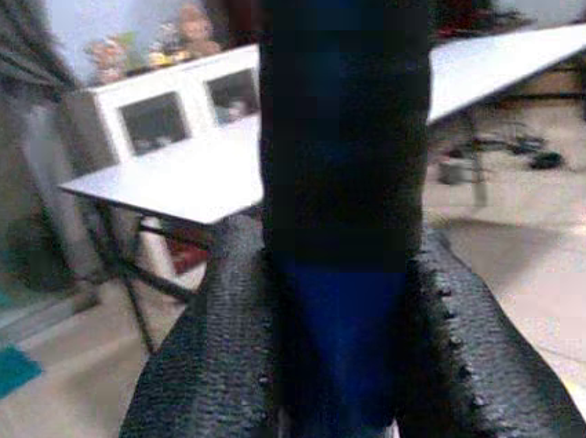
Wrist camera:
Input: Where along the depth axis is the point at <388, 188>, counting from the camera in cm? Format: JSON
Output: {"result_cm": 7.3}
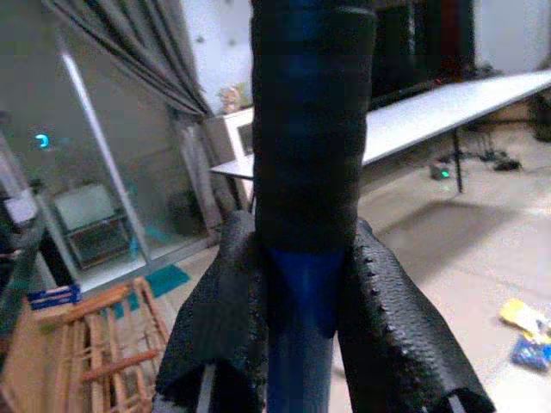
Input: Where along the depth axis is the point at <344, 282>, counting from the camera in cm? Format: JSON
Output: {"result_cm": 7.7}
